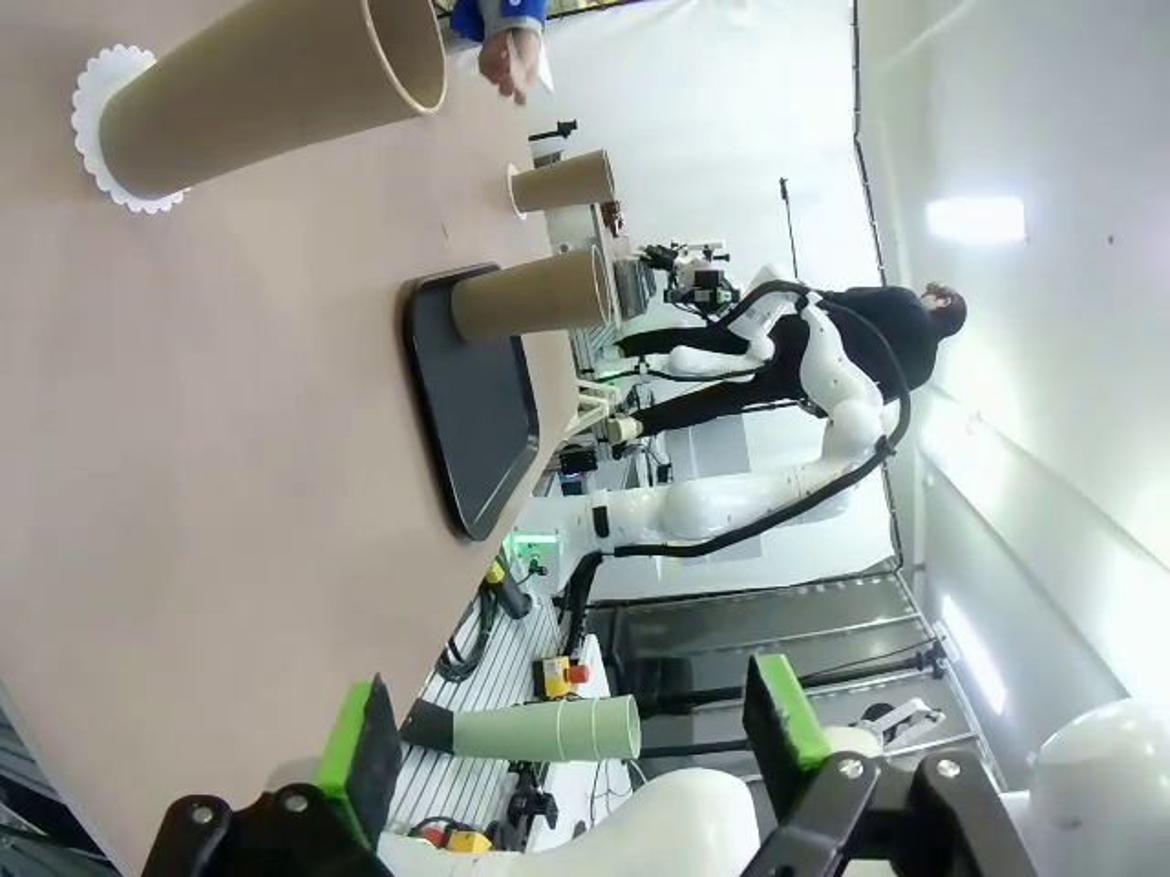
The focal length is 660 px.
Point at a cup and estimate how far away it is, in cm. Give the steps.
Location: (551, 293)
Edges: (523, 266), (537, 332)
Apparent size = √((537 - 523)² + (332 - 266)²) = 67 px
True size ≈ 6.9 cm
Depth = focal length · true size / apparent size = 660 · 6.9 / 67 = 68.0 cm
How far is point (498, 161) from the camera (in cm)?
99.0
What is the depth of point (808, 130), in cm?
269.8
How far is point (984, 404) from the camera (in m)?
2.56
